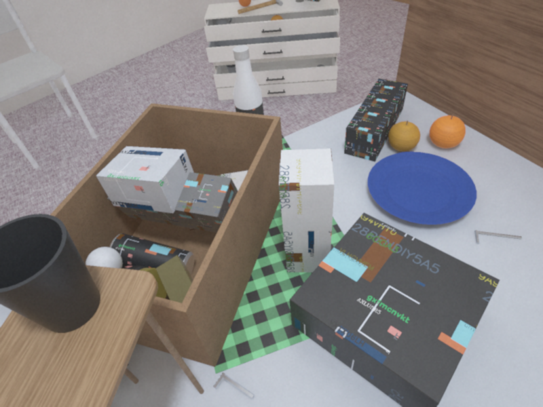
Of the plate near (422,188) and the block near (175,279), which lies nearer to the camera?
the block

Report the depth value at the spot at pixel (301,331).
around 55.9 cm

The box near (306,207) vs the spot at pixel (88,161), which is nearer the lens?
the box near (306,207)

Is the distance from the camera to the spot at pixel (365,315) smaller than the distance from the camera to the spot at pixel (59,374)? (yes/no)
no

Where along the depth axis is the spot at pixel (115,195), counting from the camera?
around 58.3 cm

